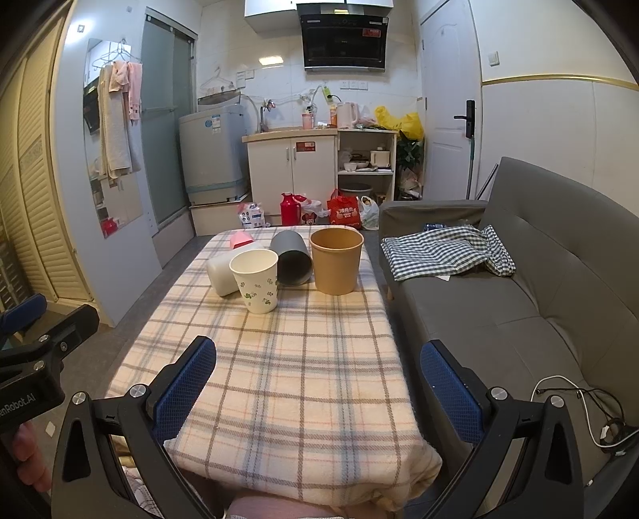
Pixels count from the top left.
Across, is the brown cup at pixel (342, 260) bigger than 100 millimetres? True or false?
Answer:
false
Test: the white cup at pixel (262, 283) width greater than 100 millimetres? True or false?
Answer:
false
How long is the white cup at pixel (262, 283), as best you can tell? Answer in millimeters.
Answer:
99
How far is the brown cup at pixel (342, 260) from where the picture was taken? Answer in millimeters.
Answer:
367
